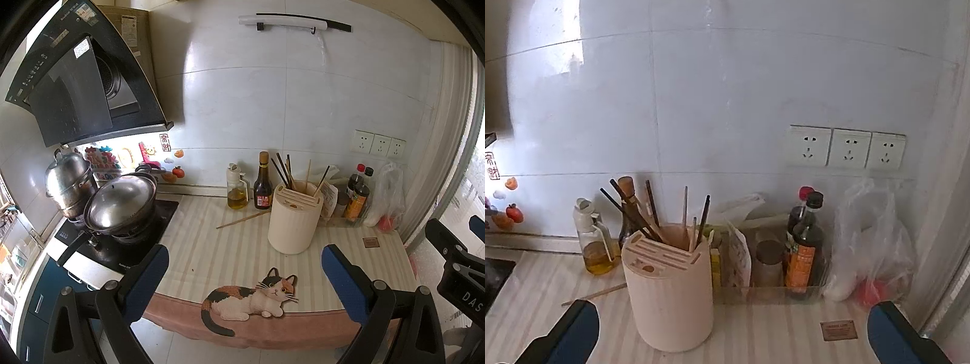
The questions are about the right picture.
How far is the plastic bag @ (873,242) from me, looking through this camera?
Somewhere near 61.6 cm.
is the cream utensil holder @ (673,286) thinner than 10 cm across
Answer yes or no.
No.
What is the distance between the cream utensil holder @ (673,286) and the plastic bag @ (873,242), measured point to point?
Around 40.3 cm, point to point.
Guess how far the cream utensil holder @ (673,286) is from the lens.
About 49.4 cm from the camera.
